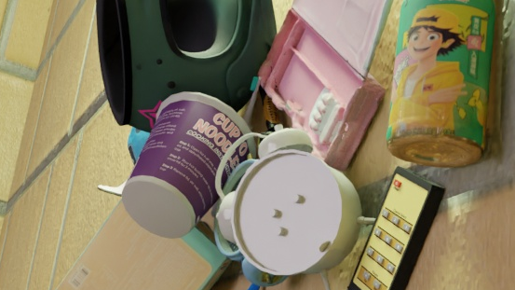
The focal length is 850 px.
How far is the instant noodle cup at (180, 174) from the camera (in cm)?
91.6
